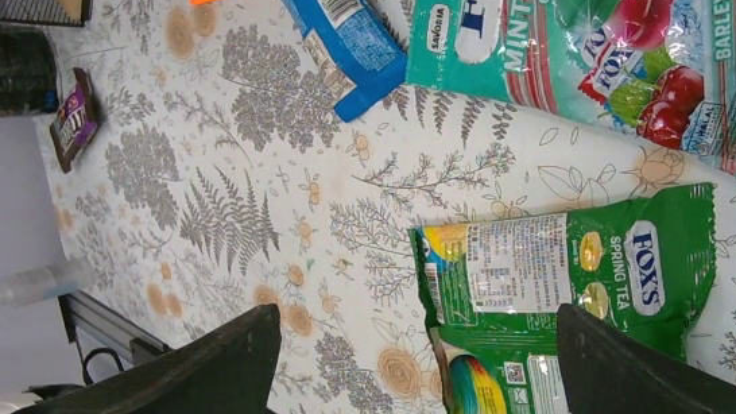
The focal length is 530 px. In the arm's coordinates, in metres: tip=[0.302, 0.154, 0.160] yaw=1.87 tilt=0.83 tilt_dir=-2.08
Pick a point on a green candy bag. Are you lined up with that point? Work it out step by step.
Green candy bag: pixel (631, 260)
Spot straight below the gripper: (590, 219)
Gap right in the picture ≈ 0.022 m
Gap up in the picture ≈ -0.015 m
Picture right, in the arm's axes = (cos(yaw), sin(yaw)) = (cos(1.87), sin(1.87)) = (-0.295, 0.956)
Picture up, in the arm's axes = (-sin(yaw), cos(yaw)) = (-0.956, -0.295)
Move = gap right × picture right + gap up × picture up = 0.022 × (-0.295, 0.956) + (-0.015) × (-0.956, -0.295) = (0.008, 0.025) m
Target = tip + move = (0.302, 0.154) + (0.008, 0.025) = (0.310, 0.179) m
Distance to move = √(0.008² + 0.025²) = 0.026 m
Lined up (within 0.02 m)? 0.026 ≥ 0.02, so no
